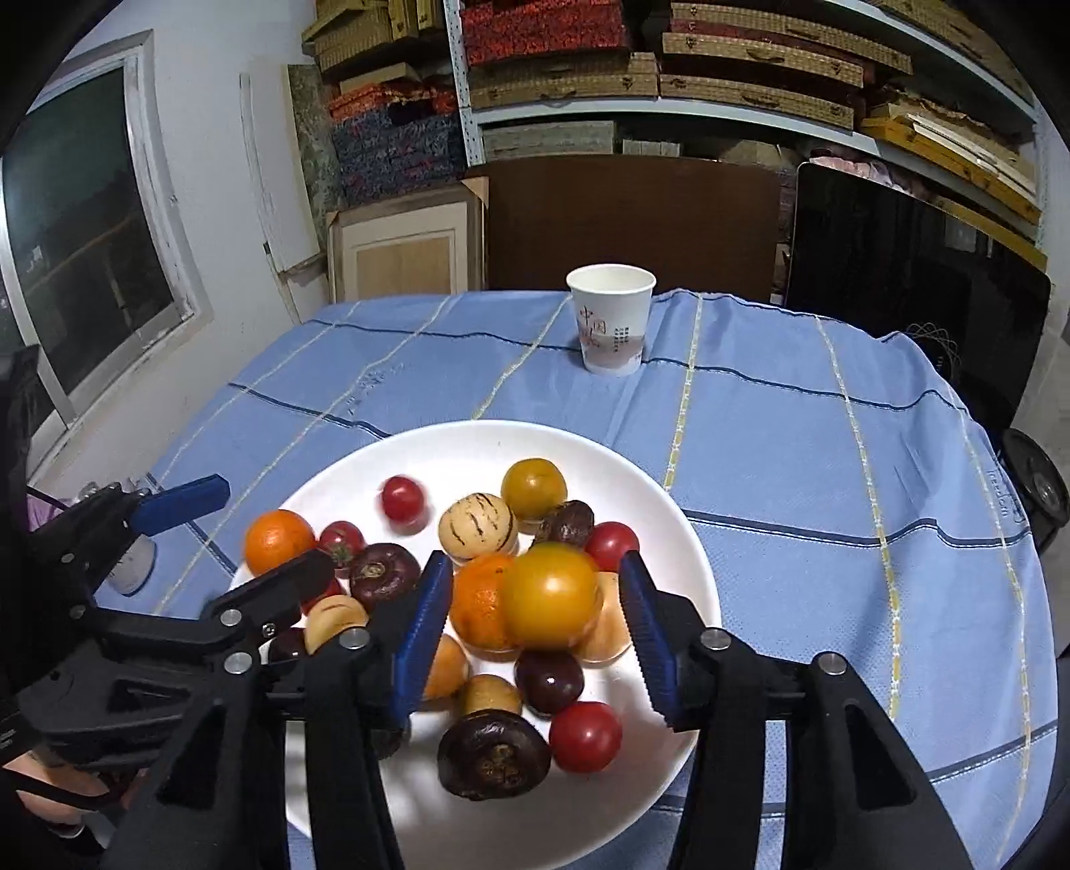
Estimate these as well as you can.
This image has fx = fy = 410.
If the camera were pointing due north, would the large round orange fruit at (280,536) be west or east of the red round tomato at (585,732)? west
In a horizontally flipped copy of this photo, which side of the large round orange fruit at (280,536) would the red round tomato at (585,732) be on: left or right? left
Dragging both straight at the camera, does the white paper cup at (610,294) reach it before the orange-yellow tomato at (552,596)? no
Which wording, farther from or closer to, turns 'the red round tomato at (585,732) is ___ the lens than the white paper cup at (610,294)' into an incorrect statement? farther from
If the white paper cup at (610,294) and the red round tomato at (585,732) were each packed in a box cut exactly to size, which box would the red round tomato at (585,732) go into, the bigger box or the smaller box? the smaller box
